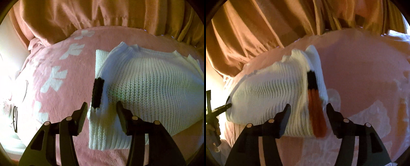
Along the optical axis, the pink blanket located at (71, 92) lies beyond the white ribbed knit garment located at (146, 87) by 0.07m.
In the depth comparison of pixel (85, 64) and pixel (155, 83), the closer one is pixel (155, 83).
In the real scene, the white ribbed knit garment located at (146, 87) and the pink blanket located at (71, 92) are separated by 0.18m, point to point.
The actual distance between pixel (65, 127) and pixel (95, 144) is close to 0.07m.
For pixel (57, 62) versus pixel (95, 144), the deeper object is pixel (57, 62).
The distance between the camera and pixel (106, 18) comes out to 0.31m.
